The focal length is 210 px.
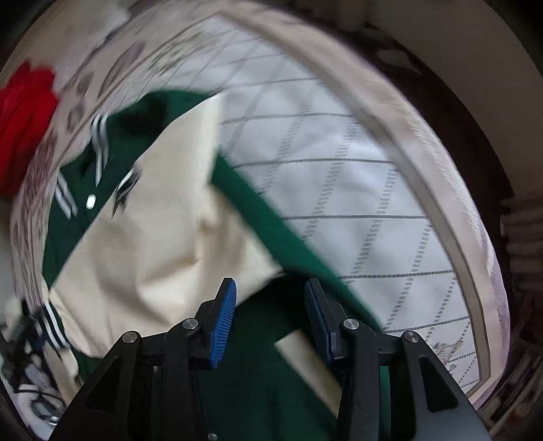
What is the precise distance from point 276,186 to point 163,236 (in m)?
0.103

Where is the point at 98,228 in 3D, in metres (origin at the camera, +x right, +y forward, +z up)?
(-0.166, 0.158, 0.001)

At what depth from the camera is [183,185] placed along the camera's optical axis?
0.146 m

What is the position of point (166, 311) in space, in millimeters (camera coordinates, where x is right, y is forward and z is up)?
(-74, 133, -60)

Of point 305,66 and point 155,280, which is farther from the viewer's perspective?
point 305,66

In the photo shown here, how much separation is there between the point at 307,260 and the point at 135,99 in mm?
320

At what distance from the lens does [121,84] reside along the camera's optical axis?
0.233m

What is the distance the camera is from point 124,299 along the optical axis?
141 mm

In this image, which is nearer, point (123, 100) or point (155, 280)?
point (155, 280)

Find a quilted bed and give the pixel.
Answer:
(356,189)

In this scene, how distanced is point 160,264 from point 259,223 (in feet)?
0.261

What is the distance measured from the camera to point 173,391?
4.1cm

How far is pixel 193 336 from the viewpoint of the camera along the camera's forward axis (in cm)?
6.7

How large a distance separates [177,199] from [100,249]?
0.330 ft

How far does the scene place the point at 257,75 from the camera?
19.8 centimetres

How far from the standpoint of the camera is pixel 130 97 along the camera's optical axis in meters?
0.226

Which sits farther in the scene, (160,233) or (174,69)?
(174,69)

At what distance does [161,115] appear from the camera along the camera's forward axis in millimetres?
188
